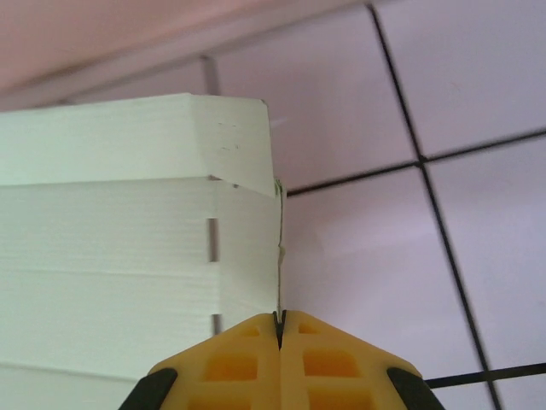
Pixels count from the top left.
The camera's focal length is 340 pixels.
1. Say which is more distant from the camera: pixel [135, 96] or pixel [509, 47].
Pixel [135, 96]
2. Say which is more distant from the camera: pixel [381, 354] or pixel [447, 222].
Pixel [447, 222]
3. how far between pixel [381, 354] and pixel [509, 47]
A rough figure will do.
Approximately 7 inches
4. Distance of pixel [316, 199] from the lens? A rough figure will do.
Approximately 7 inches
